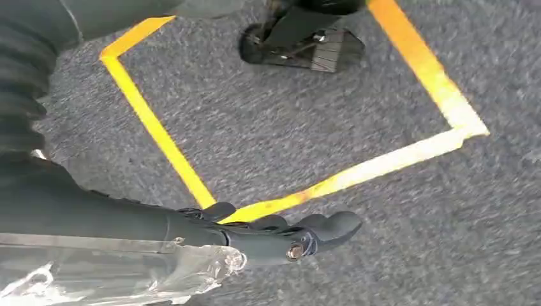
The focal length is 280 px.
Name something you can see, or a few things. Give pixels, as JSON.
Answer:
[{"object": "crinkled clear film", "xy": [127, 275]}]

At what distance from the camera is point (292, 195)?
0.426m

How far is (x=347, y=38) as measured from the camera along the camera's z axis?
364 mm

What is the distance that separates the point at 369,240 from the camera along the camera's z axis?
1.316ft

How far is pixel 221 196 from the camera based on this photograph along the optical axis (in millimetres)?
465

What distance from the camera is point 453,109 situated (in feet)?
1.130

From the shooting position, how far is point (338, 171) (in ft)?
1.309
